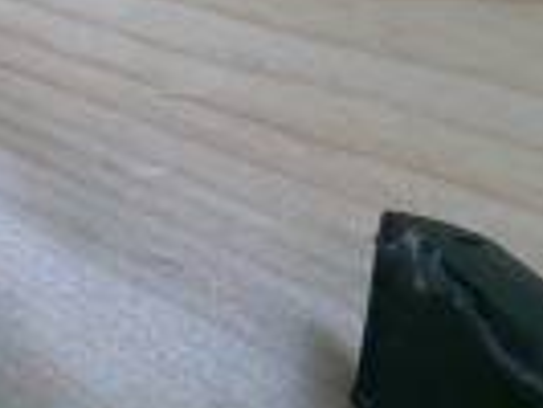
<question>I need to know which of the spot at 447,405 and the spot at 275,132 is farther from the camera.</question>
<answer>The spot at 275,132.</answer>
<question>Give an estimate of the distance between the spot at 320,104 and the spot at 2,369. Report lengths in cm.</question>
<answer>About 6.1 cm.</answer>
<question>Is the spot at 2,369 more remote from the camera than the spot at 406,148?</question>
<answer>No.</answer>
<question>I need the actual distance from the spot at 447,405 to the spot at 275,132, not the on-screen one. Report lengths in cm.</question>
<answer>About 5.7 cm.</answer>
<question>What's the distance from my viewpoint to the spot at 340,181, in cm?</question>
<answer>About 12.8 cm.</answer>
